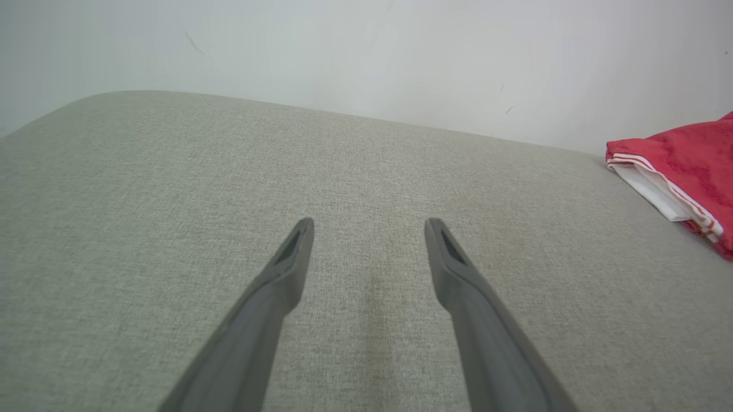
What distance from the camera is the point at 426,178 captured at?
0.784 ft

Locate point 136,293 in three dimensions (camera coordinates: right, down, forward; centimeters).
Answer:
(-11.0, 4.6, 13.0)

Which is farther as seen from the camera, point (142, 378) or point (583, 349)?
point (583, 349)

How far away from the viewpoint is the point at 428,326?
0.140m

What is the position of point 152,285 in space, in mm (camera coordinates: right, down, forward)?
(-105, 43, 135)

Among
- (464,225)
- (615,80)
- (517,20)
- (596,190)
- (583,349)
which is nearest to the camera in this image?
(583,349)

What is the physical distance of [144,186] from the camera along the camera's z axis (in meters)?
0.185

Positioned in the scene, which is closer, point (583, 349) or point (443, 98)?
point (583, 349)

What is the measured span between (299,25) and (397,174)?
13.19 inches

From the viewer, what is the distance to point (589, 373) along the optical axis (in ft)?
0.443

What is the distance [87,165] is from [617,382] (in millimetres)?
362

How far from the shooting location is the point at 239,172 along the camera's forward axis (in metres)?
0.208

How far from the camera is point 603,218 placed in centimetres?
24.1

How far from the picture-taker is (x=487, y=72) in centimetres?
47.7

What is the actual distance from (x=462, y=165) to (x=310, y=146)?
5.79 inches

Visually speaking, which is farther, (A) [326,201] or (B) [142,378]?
(A) [326,201]

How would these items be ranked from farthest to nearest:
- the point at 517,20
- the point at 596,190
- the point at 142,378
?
the point at 517,20 > the point at 596,190 > the point at 142,378

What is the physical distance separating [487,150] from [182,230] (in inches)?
11.89

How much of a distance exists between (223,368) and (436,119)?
0.533 metres

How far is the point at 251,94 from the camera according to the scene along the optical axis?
482mm

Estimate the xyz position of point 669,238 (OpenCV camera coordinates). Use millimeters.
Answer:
(278, 36, 237)

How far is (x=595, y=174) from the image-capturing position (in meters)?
0.325

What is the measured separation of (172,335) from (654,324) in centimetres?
27.2
